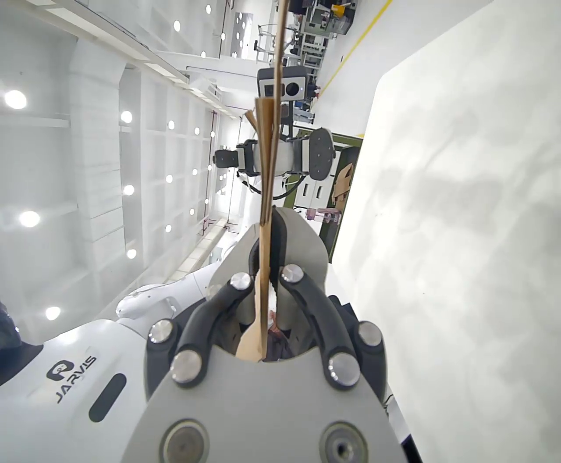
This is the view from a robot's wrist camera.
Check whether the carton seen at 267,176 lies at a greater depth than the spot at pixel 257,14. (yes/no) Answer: no
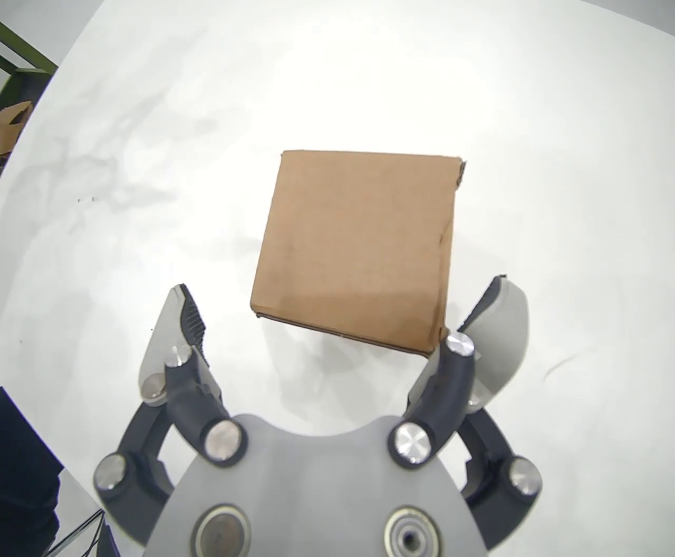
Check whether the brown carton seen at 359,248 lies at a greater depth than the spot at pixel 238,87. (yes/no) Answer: no
